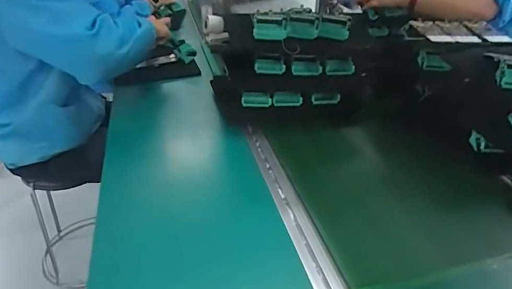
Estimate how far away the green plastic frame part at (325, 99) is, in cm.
96.0
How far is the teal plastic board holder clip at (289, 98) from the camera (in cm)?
94.9
